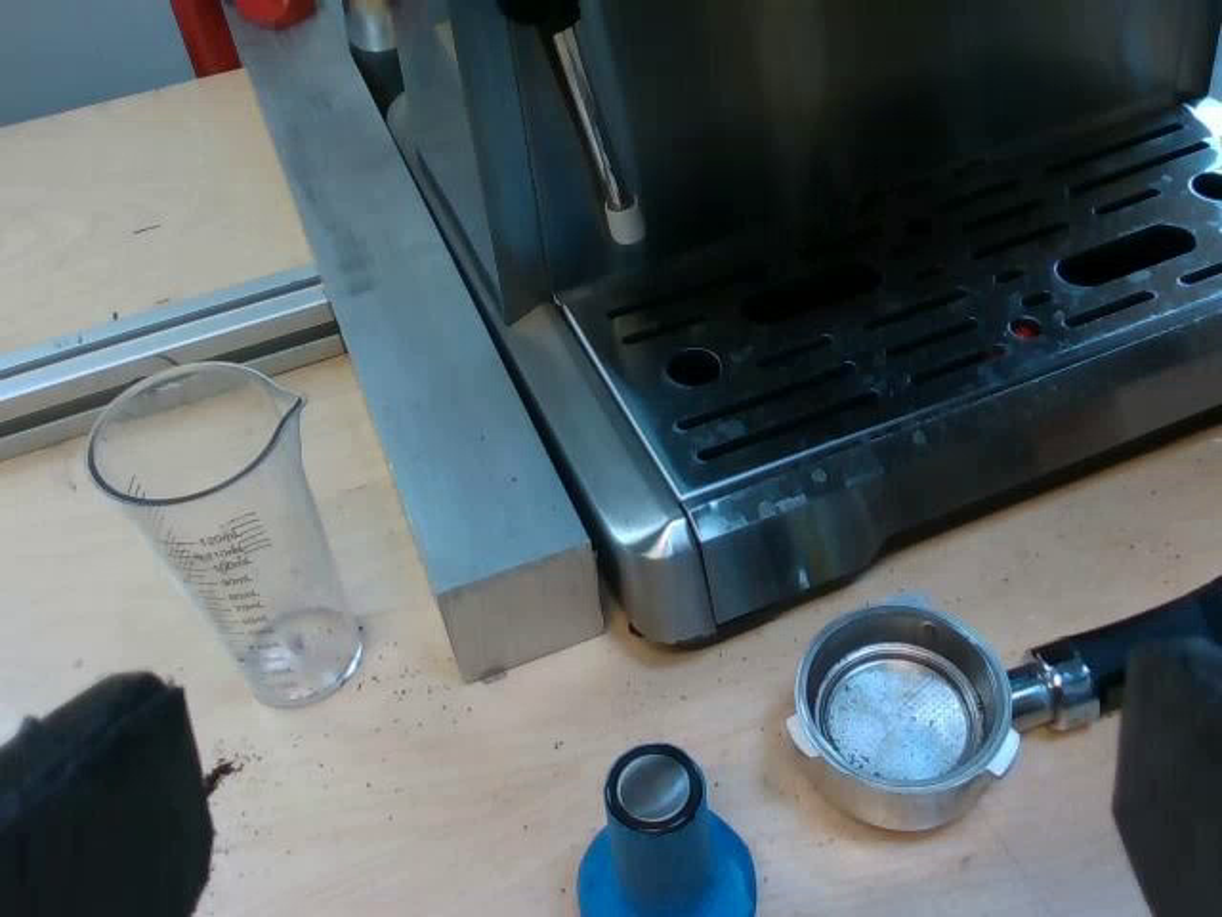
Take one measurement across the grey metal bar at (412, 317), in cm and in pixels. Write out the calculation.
Physical size ≈ 5.0 cm
Endpoints: (344, 342), (469, 297)
Apparent size = √((469 - 344)² + (342 - 297)²) = 133 px
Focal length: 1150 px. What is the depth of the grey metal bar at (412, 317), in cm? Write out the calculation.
Depth = focal length · physical size / apparent size = 1150 · 5.0 / 133 = 43.2 cm
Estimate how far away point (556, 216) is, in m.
0.412
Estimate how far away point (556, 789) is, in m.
0.360
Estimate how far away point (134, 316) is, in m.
0.494
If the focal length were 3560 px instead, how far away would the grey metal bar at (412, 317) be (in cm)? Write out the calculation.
Depth = focal length · physical size / apparent size = 3560 · 5.0 / 133 = 133.8 cm
